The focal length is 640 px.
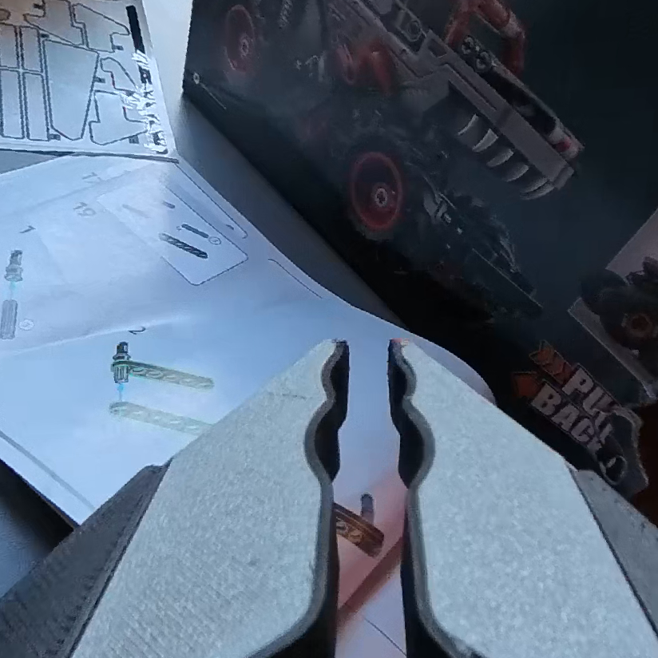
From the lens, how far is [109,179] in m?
0.265

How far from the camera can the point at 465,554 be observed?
0.253 ft

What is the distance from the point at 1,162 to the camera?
25.5 centimetres

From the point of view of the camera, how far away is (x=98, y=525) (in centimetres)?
8.5

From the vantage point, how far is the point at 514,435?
100mm

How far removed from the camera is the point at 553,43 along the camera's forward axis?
0.592ft

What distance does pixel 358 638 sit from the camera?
170mm

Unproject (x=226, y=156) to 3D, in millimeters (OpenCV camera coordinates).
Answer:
(-43, -72, 297)

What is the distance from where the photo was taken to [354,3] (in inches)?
8.85

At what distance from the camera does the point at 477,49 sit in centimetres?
19.8
